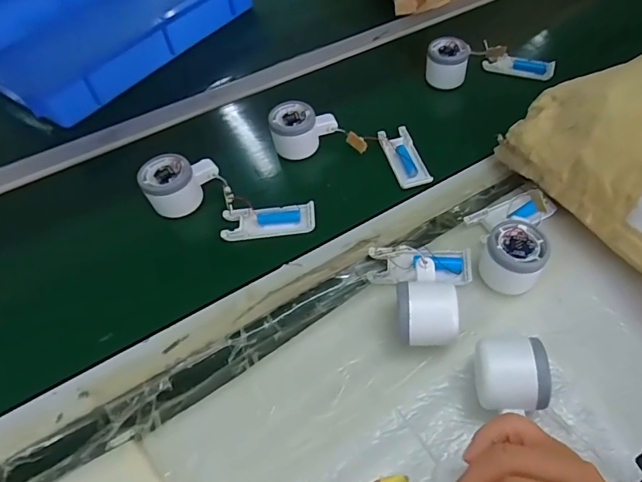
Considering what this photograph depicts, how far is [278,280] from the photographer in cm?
48.9

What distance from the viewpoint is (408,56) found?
727mm

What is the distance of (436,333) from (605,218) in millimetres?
214

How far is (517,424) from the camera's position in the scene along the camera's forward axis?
0.273 meters

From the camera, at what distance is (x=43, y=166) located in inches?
24.97

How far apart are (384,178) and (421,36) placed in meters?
0.313

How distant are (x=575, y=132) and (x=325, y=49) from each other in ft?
1.496

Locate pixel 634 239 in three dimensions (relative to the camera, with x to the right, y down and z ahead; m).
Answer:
(0.300, -0.001, 0.396)

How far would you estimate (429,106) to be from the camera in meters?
0.719

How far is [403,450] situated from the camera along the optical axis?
0.377 meters

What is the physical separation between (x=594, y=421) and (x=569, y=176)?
0.781 feet

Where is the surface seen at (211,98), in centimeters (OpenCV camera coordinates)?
(-16.4, -21.9, 71.4)

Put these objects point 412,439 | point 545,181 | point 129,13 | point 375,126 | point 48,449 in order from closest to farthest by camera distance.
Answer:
1. point 412,439
2. point 48,449
3. point 545,181
4. point 375,126
5. point 129,13

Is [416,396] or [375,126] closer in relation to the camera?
[416,396]

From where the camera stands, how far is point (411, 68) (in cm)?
72.9

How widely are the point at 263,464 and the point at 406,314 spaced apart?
17.1 centimetres

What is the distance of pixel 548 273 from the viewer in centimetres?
44.0

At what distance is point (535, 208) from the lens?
0.446 m

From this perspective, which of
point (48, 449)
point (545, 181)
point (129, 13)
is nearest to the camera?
point (48, 449)

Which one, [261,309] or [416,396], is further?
[261,309]

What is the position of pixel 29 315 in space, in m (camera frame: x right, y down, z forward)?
(-0.323, 0.084, 0.551)

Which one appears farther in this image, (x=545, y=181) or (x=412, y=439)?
(x=545, y=181)

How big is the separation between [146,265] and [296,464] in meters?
0.328
